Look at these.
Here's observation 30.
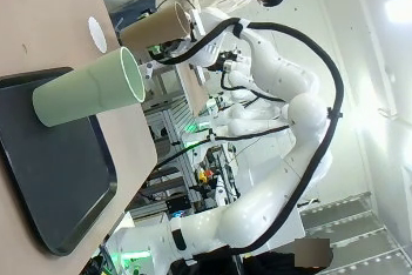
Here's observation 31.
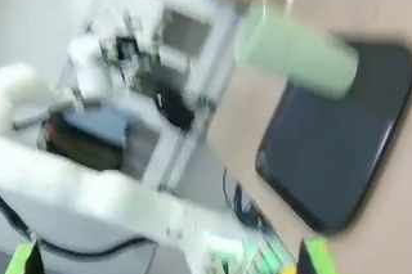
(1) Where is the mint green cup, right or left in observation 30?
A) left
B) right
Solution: A
